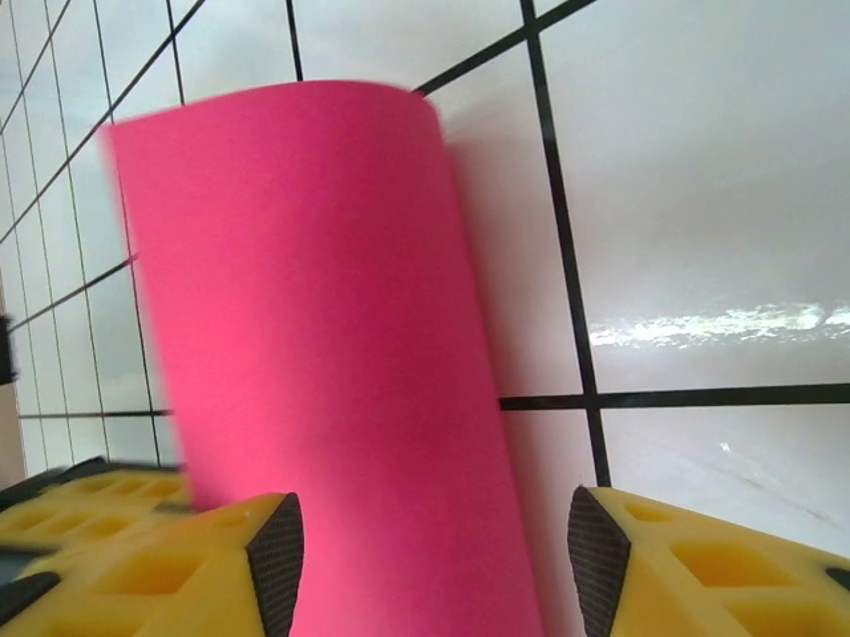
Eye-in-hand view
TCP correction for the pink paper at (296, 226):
Left 0.029 m; up 0.042 m.
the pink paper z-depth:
0.108 m.
